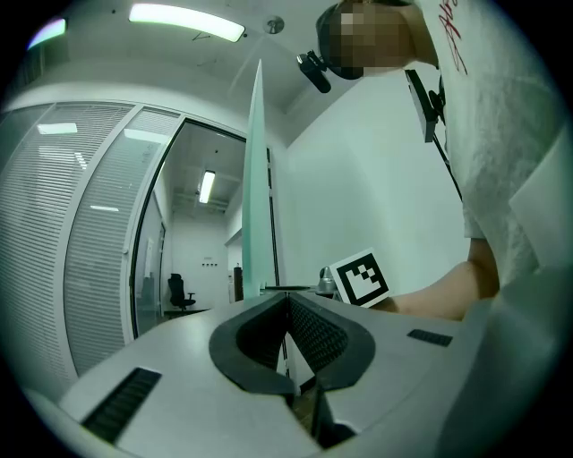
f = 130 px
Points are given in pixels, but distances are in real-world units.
Input: How far is pixel [182, 241] to pixel [285, 140]?
Output: 3.98 m.
Input: How far does the camera sit from pixel [285, 140]?
Output: 1.59 m.
Input: Would you say pixel [180, 207] or pixel [358, 171] is farther from the camera?
Output: Pixel [180, 207].
